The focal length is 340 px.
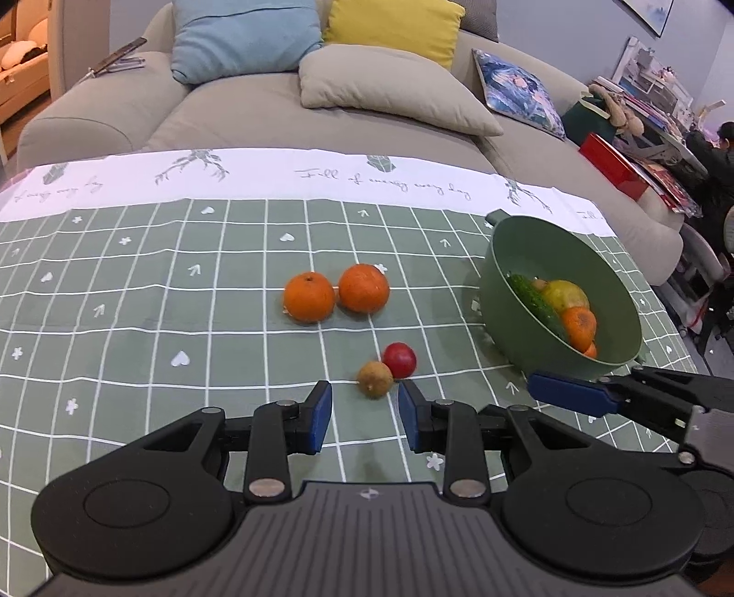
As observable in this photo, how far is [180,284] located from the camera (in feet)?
0.931

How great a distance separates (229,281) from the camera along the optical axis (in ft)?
0.981

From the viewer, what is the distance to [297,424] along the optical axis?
102 millimetres

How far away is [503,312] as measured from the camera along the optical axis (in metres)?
0.273

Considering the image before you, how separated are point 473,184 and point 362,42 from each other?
66.0cm

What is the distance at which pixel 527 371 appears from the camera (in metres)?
0.284

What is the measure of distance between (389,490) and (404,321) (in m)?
0.256

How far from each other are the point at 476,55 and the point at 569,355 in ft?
3.883

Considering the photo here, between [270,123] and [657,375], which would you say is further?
[270,123]

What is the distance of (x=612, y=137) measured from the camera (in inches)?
37.81

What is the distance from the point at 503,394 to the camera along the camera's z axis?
28.5cm

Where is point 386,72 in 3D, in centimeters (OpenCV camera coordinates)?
(3.8, -50.8, 61.5)

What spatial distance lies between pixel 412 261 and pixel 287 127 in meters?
0.367

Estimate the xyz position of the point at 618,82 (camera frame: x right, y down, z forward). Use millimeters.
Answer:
(1355, -1220, 1169)

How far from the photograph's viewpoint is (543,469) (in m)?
0.061

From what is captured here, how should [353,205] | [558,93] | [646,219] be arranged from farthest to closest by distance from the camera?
1. [558,93]
2. [646,219]
3. [353,205]

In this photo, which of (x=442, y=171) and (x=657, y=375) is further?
(x=442, y=171)

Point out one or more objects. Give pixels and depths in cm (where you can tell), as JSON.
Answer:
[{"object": "small brown fruit", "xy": [374, 378], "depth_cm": 24.8}, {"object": "green colander bowl", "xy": [509, 271]}, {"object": "small red fruit", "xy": [399, 360], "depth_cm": 26.4}, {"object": "red box", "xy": [615, 167], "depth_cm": 82.6}]
